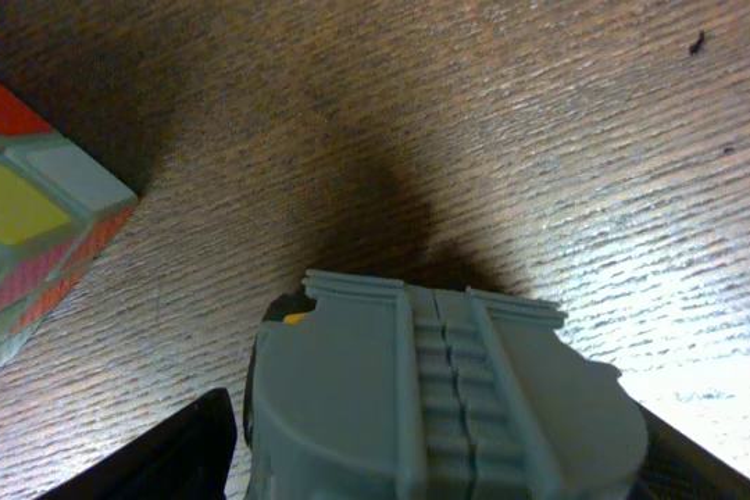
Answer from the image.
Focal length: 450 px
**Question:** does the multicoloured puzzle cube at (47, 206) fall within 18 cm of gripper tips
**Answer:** Yes.

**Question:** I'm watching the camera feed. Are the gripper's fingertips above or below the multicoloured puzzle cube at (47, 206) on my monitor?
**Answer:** Below.

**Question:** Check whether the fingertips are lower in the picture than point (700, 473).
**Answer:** No.

